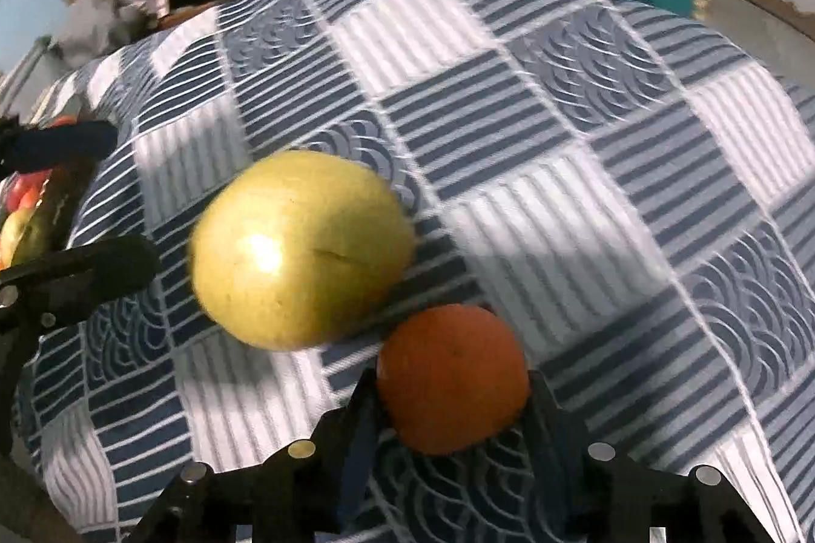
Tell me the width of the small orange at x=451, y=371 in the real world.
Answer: around 3.9 centimeters
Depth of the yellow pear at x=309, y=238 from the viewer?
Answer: around 9.6 centimeters
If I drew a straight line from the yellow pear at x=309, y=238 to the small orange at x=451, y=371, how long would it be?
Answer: around 5.2 centimeters
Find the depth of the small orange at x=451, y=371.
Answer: around 9.1 centimeters
